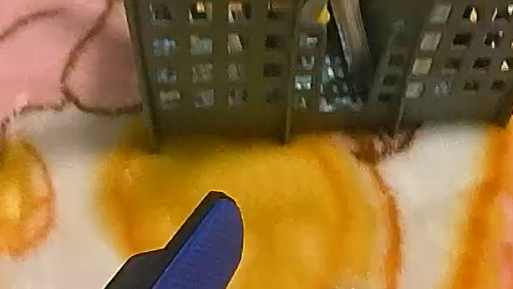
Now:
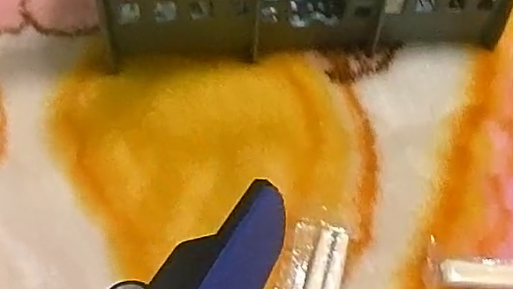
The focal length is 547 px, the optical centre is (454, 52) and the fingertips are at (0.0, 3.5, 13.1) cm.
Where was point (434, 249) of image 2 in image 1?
out of view
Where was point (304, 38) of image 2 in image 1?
[331, 122]
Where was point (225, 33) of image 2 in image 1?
[259, 118]
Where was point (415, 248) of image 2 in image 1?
out of view
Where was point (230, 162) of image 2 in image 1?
[268, 236]
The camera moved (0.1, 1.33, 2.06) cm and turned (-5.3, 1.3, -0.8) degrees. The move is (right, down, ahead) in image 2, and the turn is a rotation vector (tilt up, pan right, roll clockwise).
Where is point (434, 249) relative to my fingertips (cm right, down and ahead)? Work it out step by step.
Same point in image 1: out of view, so can't triangulate
Estimated depth: about 17.8 cm
Right of the camera: about -0.7 cm
Down from the camera: about 6.7 cm
From the fingertips = (right, down, depth) - fingertips = (-0.7, 6.7, 17.8) - (0.0, 3.5, 13.1) = (-0.7, 3.2, 4.7) cm
Between the fingers? no
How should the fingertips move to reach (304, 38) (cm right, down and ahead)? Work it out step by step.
Same point in image 1: (331, 122)
Lens distortion: too large to triangulate
Estimated depth: about 21.5 cm
Right of the camera: about -6.1 cm
Down from the camera: about -0.6 cm
From the fingertips = (right, down, depth) - fingertips = (-6.1, -0.6, 21.5) - (0.0, 3.5, 13.1) = (-6.1, -4.1, 8.4) cm
Between the fingers? no
